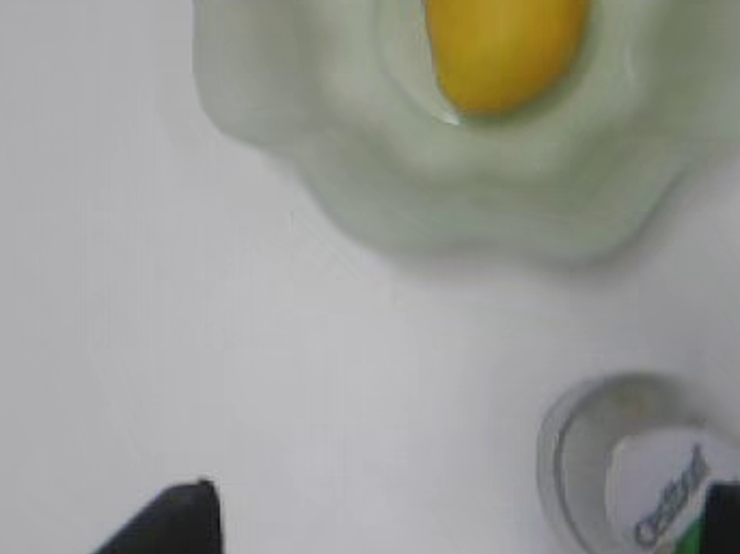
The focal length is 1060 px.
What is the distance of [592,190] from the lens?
1.216 feet

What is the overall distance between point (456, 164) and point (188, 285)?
11.4 centimetres

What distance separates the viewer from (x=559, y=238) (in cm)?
36.1

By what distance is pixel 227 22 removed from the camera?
0.382 metres

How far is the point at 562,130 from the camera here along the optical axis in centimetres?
39.9

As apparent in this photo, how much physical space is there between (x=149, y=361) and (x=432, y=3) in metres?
0.173

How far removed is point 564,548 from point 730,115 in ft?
0.538

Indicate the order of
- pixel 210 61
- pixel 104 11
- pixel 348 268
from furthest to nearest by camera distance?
pixel 104 11
pixel 348 268
pixel 210 61

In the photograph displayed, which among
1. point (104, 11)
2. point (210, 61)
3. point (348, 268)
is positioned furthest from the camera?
point (104, 11)

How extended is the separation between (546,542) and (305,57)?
20.2cm

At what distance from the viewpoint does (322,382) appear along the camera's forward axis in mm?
404

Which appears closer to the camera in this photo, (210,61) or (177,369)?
(210,61)

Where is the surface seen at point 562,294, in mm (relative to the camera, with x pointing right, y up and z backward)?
(72, -6, -394)

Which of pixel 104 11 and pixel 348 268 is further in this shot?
pixel 104 11

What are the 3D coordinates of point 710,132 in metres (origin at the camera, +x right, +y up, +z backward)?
(0.115, 0.049, -0.352)

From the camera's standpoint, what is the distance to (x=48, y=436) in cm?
41.9

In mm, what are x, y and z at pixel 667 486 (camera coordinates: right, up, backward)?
(62, -44, -219)

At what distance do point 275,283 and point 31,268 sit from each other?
0.098 meters

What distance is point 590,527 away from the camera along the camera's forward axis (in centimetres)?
25.8

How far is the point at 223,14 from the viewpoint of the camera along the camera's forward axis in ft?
1.252

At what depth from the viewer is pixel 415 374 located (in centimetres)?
39.9

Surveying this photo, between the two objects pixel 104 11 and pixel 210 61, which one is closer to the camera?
pixel 210 61
